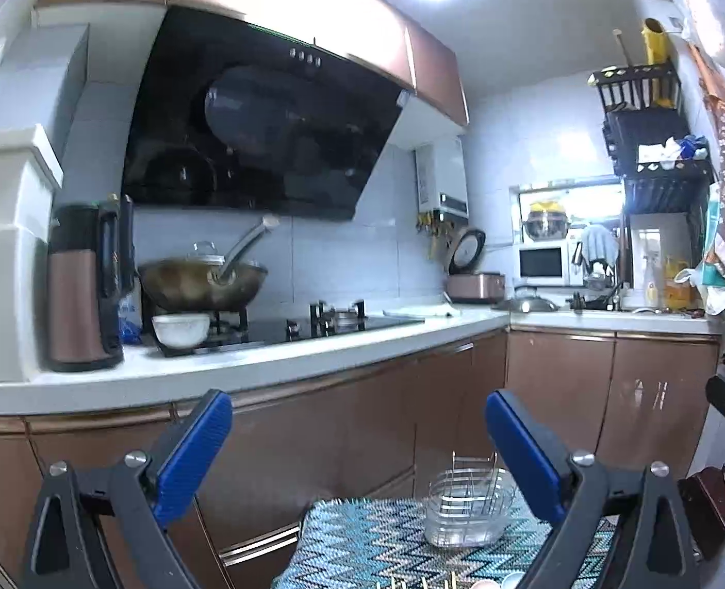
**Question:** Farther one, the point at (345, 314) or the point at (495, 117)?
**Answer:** The point at (495, 117).

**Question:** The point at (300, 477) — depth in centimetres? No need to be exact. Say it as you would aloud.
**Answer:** Fifty-three centimetres.

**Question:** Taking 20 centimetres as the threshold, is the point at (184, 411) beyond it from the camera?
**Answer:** Yes.

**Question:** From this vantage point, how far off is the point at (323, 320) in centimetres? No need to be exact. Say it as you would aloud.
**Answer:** Eighty-nine centimetres.

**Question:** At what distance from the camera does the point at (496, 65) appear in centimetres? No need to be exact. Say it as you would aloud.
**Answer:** One hundred thirty-six centimetres.

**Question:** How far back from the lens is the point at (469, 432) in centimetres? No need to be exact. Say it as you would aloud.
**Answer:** Ninety-eight centimetres.

